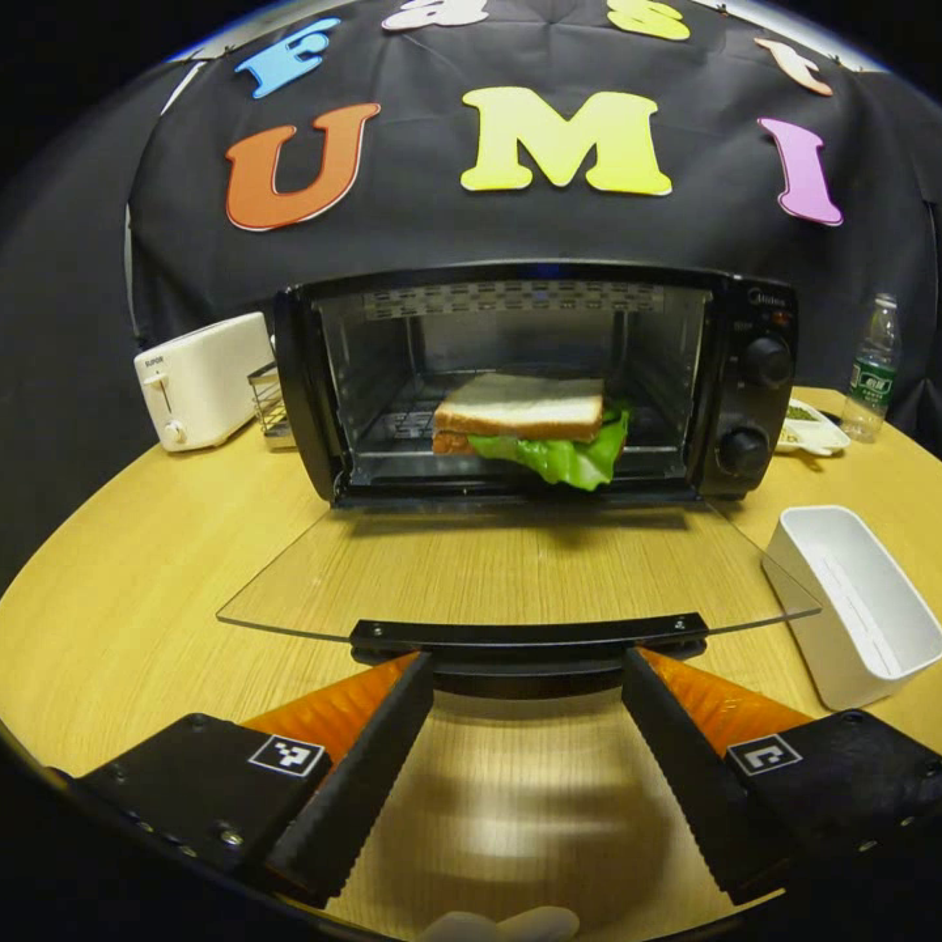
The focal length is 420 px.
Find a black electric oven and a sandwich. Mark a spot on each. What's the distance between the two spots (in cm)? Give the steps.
Black electric oven: at (674, 331), depth ≈ 26.1 cm
Sandwich: at (540, 423), depth ≈ 25.2 cm
Gap in the image plane ≈ 12.2 cm
Depth gap = 26.1 - 25.2 = 0.9 cm
Total distance = √(gap in the image plane² + depth gap²) = √(12.2² + 0.9²) = 12.2 cm
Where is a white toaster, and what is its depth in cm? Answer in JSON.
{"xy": [191, 370], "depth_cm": 34.1}
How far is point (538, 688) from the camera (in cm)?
14.1
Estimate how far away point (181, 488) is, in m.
0.342
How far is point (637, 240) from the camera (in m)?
0.521
